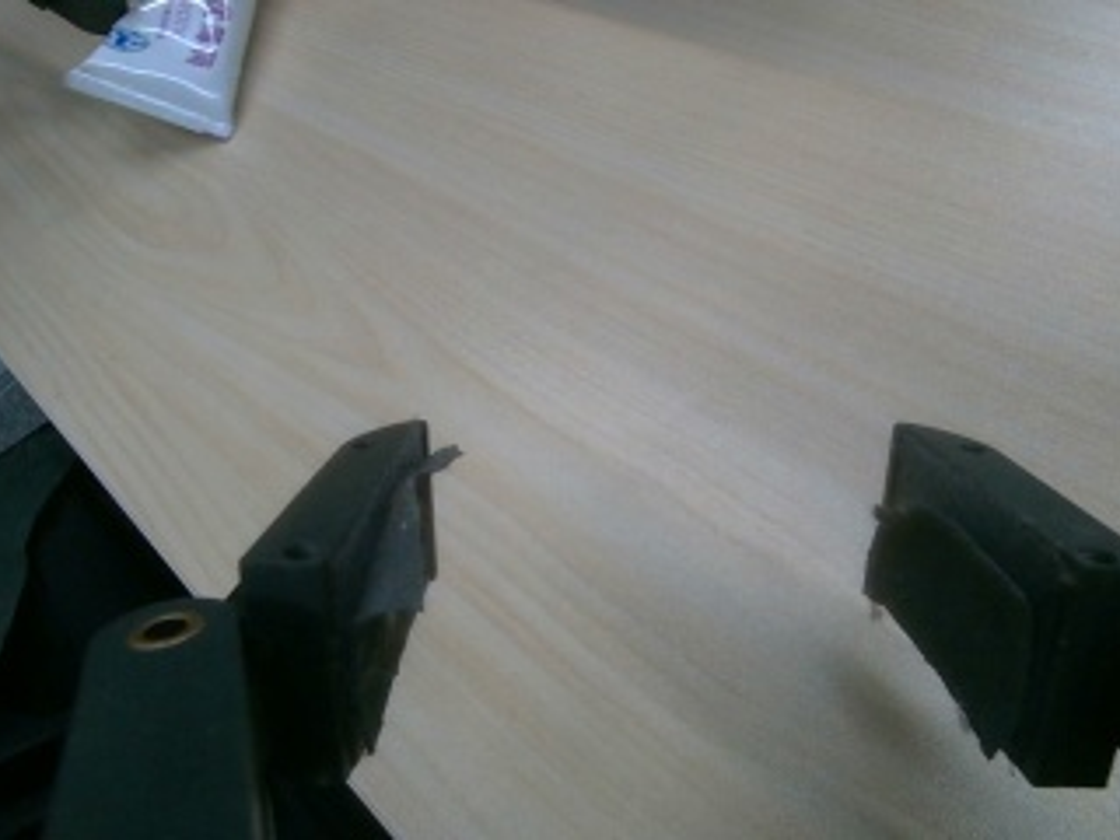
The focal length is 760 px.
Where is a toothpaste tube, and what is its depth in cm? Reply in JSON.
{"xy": [162, 68], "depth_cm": 23.7}
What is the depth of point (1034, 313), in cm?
14.1
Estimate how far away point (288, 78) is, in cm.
24.5
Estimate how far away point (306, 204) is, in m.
0.210
